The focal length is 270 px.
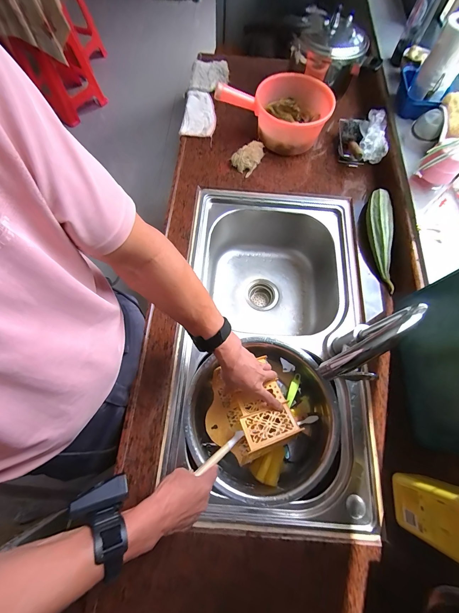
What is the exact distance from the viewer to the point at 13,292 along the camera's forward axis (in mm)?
224

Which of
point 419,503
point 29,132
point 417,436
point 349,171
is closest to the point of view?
point 29,132

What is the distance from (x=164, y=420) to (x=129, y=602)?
0.272 meters

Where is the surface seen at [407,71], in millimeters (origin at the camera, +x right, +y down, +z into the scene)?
(479, -631, 723)

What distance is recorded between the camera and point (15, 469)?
337 millimetres

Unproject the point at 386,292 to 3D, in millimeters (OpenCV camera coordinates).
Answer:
(379, -35, 648)

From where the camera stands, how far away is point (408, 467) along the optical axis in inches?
20.38

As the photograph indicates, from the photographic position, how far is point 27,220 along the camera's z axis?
9.21 inches

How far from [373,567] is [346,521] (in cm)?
20.1

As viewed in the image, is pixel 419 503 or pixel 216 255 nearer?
pixel 419 503

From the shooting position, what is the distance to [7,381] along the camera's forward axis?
0.241m

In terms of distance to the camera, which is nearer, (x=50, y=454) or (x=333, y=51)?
(x=50, y=454)

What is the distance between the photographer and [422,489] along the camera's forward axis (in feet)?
1.409

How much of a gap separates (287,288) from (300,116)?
509 mm

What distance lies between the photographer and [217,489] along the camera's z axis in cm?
51.5

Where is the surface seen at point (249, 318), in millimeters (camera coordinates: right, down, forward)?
(63, 39, 851)

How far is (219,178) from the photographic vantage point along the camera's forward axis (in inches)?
30.04

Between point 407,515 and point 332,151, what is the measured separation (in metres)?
0.881

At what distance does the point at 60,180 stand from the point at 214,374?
488 millimetres

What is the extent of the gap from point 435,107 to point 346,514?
94.0 cm

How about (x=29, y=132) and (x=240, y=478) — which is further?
(x=240, y=478)

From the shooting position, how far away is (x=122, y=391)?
18.11 inches

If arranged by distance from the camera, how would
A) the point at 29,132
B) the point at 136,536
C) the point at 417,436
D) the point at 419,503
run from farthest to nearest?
1. the point at 417,436
2. the point at 419,503
3. the point at 136,536
4. the point at 29,132
